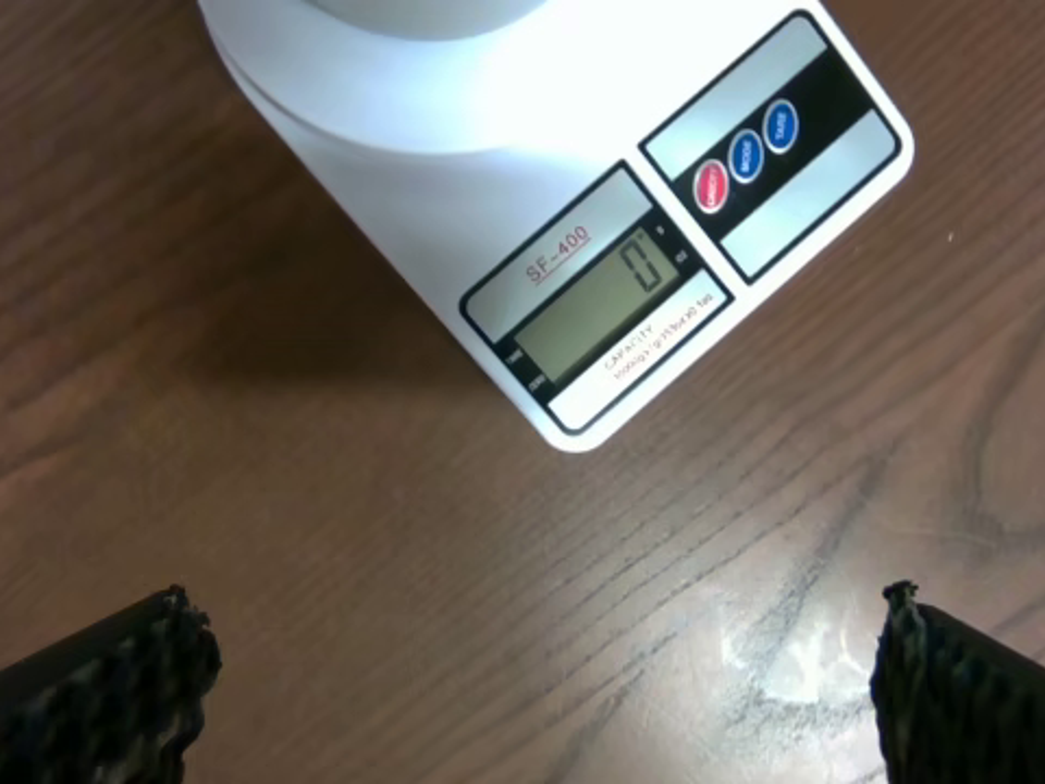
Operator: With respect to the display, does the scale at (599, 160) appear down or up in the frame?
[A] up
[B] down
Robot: A
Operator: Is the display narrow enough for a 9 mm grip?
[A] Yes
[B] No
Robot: B
